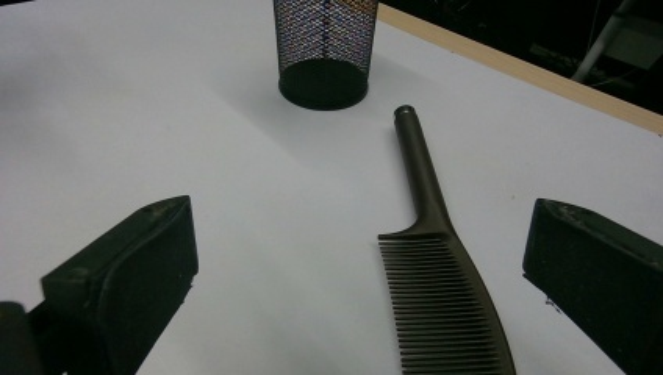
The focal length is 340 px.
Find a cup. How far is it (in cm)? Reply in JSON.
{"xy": [324, 47], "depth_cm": 25.1}
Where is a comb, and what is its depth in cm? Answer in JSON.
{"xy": [438, 299], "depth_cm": 16.8}
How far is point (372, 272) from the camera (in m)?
0.19
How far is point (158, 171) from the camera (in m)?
0.23
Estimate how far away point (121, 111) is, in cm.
27.9
